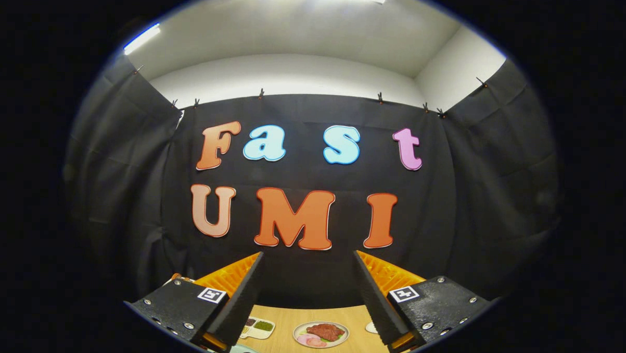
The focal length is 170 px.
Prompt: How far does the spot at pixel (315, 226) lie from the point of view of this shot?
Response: The depth is 0.713 m.

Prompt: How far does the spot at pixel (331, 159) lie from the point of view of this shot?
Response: The depth is 0.792 m.

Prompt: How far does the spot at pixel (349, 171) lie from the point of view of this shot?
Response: The depth is 0.779 m.

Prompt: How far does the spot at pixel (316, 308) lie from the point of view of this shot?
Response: The depth is 0.599 m.

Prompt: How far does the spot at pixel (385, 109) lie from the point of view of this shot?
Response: The depth is 0.896 m.

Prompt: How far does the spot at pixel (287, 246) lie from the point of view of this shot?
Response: The depth is 0.690 m.

